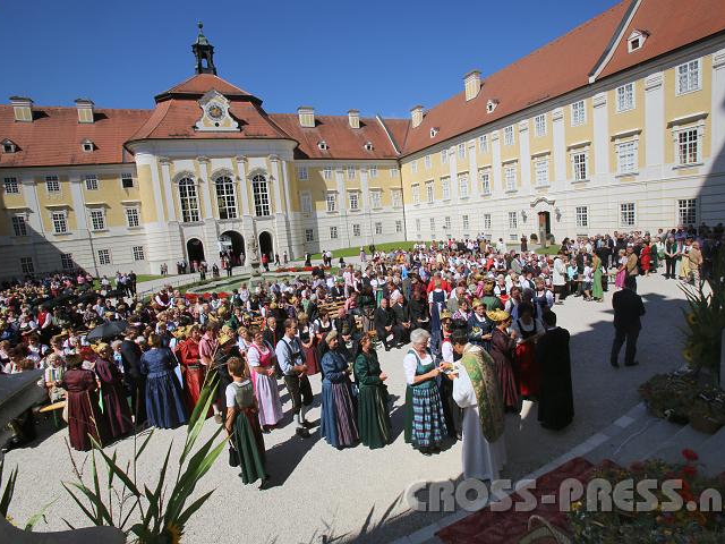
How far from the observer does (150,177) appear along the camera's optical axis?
34.3 m

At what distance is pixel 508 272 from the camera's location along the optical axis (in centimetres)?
1295

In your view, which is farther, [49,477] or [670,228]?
[670,228]

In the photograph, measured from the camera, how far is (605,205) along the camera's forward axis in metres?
25.7

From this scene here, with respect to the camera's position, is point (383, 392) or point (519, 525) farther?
point (383, 392)

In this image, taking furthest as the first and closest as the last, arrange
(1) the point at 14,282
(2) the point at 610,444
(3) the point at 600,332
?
(1) the point at 14,282, (3) the point at 600,332, (2) the point at 610,444

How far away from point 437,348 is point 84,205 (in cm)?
3843

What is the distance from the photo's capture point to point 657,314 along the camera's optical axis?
11.0 metres

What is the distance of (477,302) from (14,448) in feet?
29.3

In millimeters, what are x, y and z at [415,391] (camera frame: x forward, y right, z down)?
(5794, 746, 1679)

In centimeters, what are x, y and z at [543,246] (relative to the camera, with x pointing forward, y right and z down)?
(2934, 1302, -183)

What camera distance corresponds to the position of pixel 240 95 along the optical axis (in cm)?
3796

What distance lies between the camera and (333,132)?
4764 cm

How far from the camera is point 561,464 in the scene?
5233 mm

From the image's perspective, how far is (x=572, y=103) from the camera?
26979 mm

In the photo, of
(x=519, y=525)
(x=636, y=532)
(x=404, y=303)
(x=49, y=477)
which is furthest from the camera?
(x=404, y=303)

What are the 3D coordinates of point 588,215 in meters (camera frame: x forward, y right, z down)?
(26.91, 14.99, -3.71)

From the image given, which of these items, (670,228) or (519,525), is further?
(670,228)

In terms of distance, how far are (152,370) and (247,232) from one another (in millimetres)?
30750

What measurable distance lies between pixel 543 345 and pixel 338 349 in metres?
3.04

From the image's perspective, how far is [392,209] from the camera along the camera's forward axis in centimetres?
4872

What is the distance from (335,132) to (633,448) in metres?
46.8

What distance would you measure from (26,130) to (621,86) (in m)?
46.5
